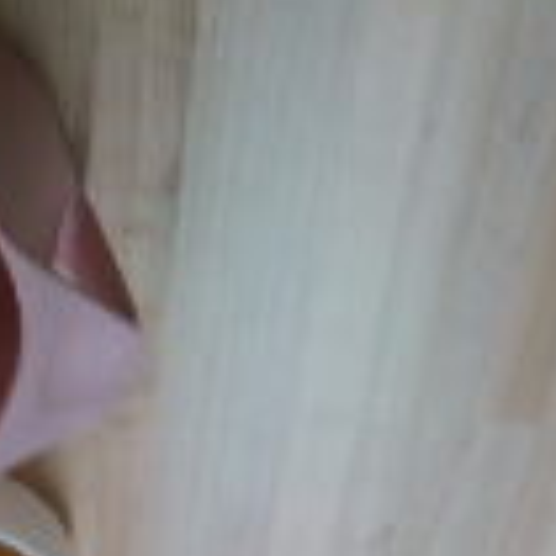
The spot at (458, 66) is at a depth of 10.9in.
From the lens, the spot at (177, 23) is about 10.0in away.
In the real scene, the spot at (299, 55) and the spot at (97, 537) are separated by 7.9in, point to point.
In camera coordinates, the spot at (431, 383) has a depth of 12.9in.
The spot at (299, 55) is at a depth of 10.4in.
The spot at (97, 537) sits 12.8in from the camera.
